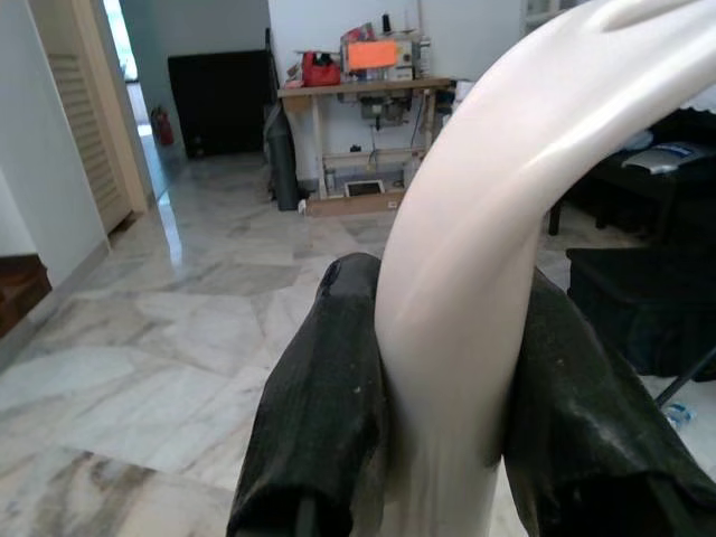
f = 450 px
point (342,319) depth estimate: 66 millimetres
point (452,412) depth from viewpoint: 64 millimetres
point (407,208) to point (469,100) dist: 17 millimetres
